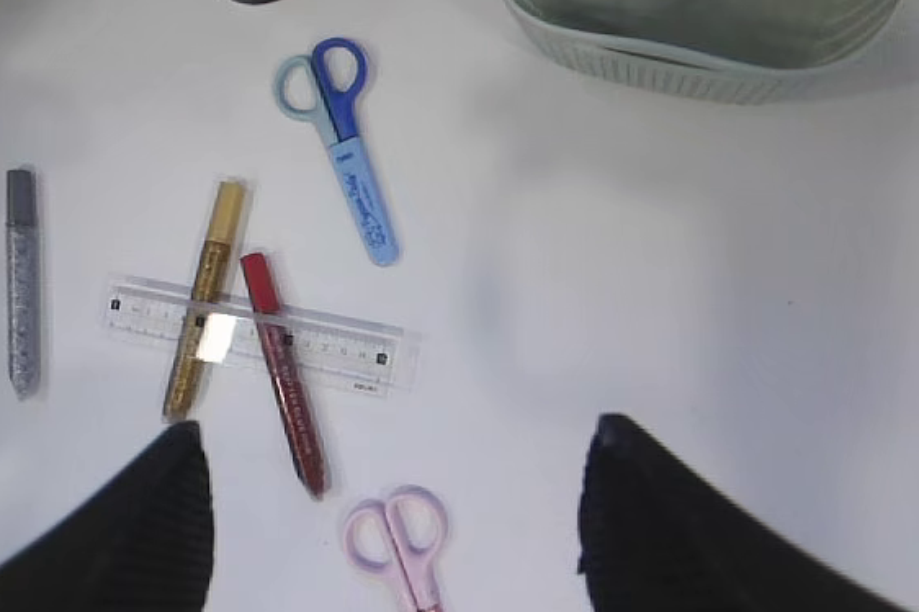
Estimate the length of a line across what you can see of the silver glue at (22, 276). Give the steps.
Real span ≈ 12.9 cm
Endpoints: (21, 169), (25, 396)
Span in pixels = sqrt((25 - 21)^2 + (396 - 169)^2) = 227 px
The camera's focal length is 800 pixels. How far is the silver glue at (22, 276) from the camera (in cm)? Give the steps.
Depth = focal length * real span / span in pixels = 800 * 12.9 / 227 = 45.5 cm
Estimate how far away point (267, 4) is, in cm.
44.0
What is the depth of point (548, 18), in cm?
39.5
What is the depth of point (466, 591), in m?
0.386
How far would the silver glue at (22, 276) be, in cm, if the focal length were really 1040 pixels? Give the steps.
Depth = focal length * real span / span in pixels = 1040 * 12.9 / 227 = 59.1 cm
